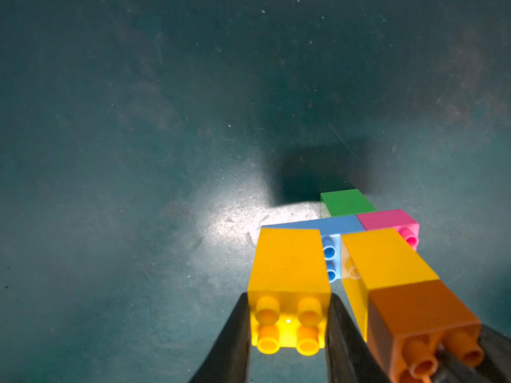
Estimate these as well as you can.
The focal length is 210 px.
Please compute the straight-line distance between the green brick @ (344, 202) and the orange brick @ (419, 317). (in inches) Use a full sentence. The distance separating the green brick @ (344, 202) and the orange brick @ (419, 317) is roughly 3.3 in.
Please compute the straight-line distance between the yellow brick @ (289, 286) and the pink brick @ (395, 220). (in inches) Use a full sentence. The distance separating the yellow brick @ (289, 286) and the pink brick @ (395, 220) is roughly 3.1 in.
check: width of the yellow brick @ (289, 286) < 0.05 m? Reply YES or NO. YES
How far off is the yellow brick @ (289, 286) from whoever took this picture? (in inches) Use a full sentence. The yellow brick @ (289, 286) lies at roughly 3.3 in from the camera.
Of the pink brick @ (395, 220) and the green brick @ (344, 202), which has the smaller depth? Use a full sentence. Comparing the pink brick @ (395, 220) and the green brick @ (344, 202), the smaller distance from the camera belongs to the pink brick.
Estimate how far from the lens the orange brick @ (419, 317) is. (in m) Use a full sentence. The distance from the camera to the orange brick @ (419, 317) is 0.076 m.
